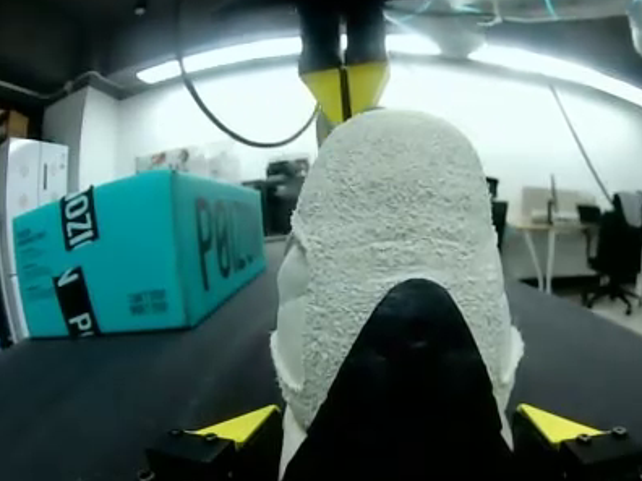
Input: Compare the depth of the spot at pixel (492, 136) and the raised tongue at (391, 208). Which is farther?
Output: spot at pixel (492, 136)
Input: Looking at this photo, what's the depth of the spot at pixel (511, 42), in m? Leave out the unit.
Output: 2.49
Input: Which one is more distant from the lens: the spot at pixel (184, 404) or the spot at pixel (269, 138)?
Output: spot at pixel (269, 138)
